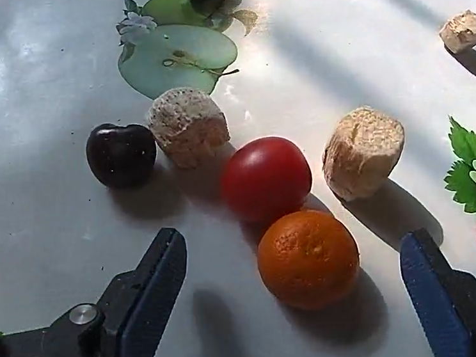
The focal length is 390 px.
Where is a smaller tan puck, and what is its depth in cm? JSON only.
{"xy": [463, 30], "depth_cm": 21.4}
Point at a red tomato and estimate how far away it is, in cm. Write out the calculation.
Location: (267, 180)
Opposite edges: (224, 201), (305, 159)
Size in pixels = √((305 - 224)² + (201 - 159)²) = 91 px
Actual size ≈ 3.2 cm
Depth = focal length · actual size / size in pixels = 390 · 3.2 / 91 = 13.7 cm
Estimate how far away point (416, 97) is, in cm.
20.0
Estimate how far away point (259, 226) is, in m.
0.144
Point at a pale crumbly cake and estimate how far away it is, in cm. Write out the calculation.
Location: (188, 126)
Opposite edges: (158, 145), (217, 106)
Size in pixels = √((217 - 158)² + (145 - 106)²) = 71 px
Actual size ≈ 2.6 cm
Depth = focal length · actual size / size in pixels = 390 · 2.6 / 71 = 14.3 cm
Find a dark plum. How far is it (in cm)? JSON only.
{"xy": [120, 155], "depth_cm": 13.2}
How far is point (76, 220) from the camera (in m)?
0.130
